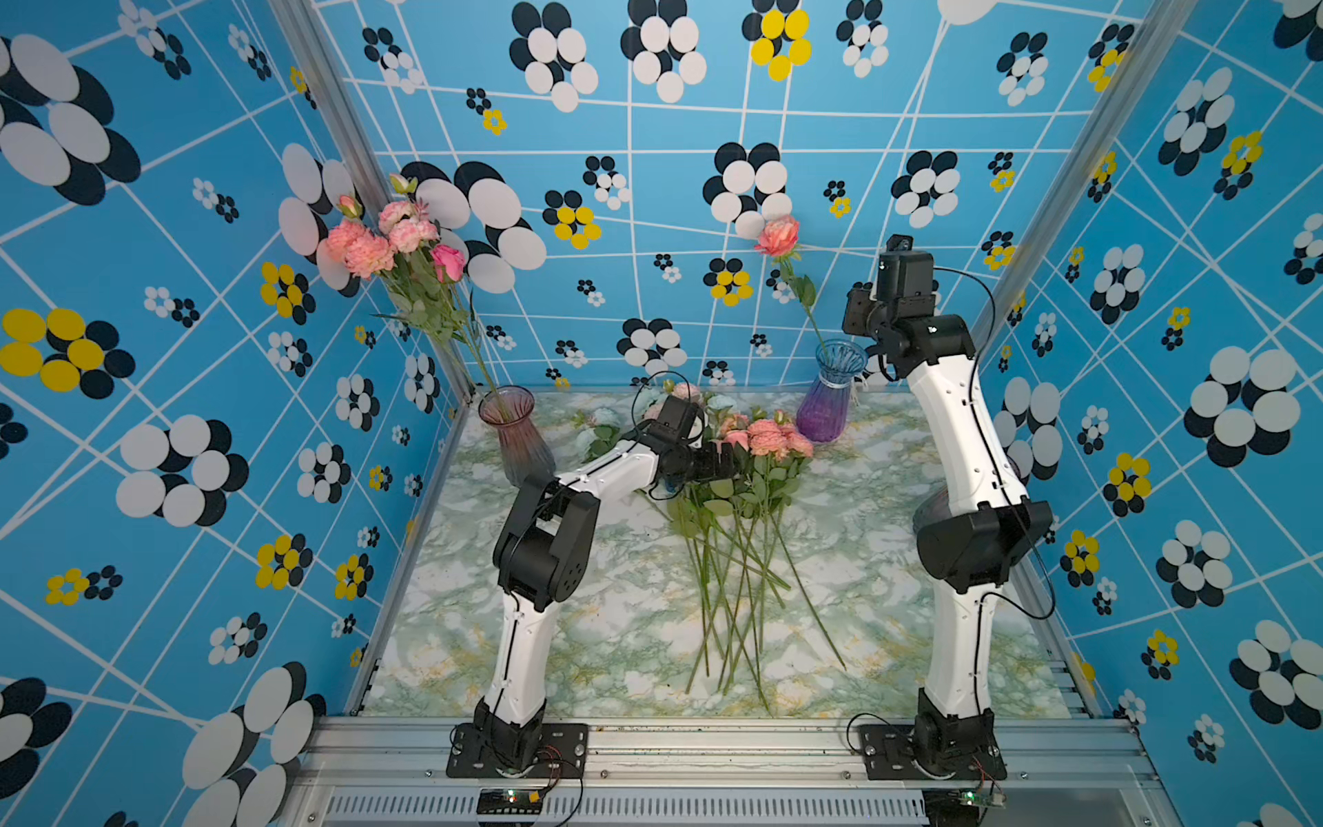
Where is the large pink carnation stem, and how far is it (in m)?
(359, 251), 0.745 m
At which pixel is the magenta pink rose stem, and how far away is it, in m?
(448, 261), 0.798 m
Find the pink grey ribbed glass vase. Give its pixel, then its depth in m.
(529, 464), 0.992 m
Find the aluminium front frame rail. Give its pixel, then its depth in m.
(380, 772), 0.746 m
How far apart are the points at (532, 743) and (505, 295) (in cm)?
82.1
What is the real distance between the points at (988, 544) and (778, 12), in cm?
75.9
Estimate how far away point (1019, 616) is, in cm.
89.2
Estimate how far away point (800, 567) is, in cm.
94.2
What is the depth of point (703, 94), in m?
0.791
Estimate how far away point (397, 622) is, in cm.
88.2
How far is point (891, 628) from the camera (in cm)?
87.0
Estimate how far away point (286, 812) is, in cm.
71.8
